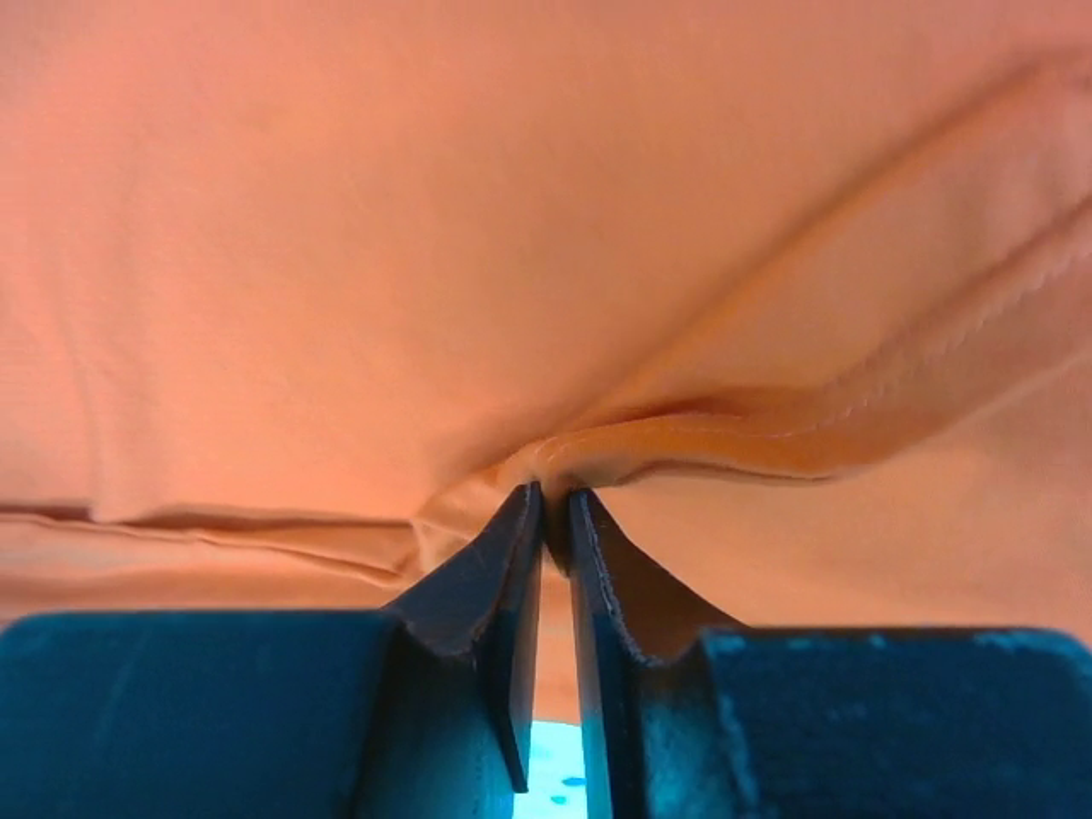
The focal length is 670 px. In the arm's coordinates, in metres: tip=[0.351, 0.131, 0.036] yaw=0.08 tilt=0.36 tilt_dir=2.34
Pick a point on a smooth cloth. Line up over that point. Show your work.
Smooth cloth: pixel (354, 268)
Going straight down, the gripper lands at: (571, 451)
Error right in the image ≈ -0.053 m
Error up in the image ≈ 0.040 m
Image right, in the arm's axes = (cos(yaw), sin(yaw)) = (cos(0.08), sin(0.08)) = (0.997, 0.080)
Image up, in the arm's axes = (-sin(yaw), cos(yaw)) = (-0.080, 0.997)
Move = error right * image right + error up * image up = -0.053 * (0.997, 0.080) + 0.040 * (-0.080, 0.997) = (-0.056, 0.036) m
New position = tip + move = (0.351, 0.131) + (-0.056, 0.036) = (0.295, 0.167) m
Distance to move = sqrt((-0.056)^2 + 0.036^2) = 0.067 m
Already lined up (within 0.02 m)? 0.067 >= 0.02, so no
